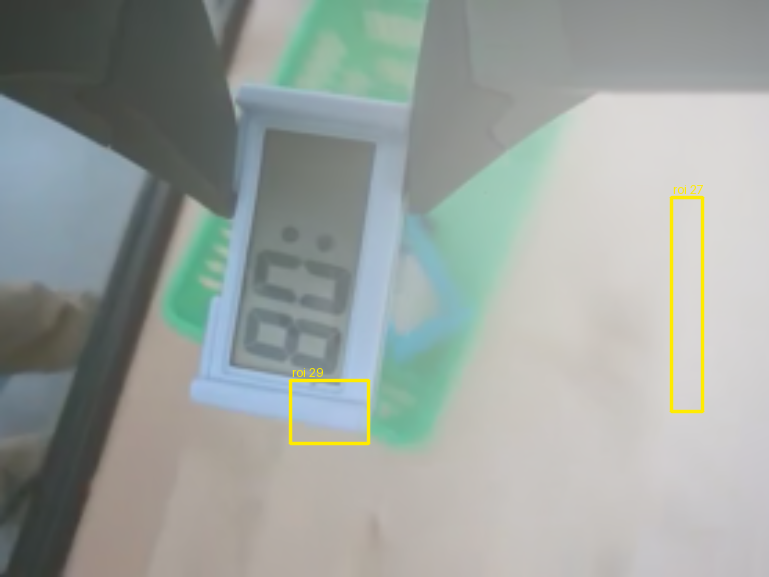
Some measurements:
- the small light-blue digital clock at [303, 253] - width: 31 mm
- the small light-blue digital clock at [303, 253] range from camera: 96 mm
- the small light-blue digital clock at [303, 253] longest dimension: 59 mm
